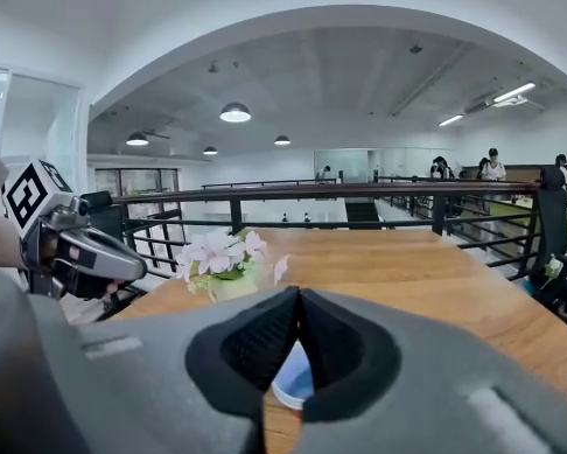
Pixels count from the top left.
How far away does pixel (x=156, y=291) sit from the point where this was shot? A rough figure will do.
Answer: Somewhere near 17 inches.
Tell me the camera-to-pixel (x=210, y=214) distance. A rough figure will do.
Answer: Around 242 inches.
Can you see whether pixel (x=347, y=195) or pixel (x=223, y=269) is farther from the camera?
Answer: That's pixel (x=347, y=195).
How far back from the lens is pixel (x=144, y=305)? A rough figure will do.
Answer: It's roughly 15 inches from the lens.
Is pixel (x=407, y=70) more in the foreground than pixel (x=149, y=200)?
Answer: No.
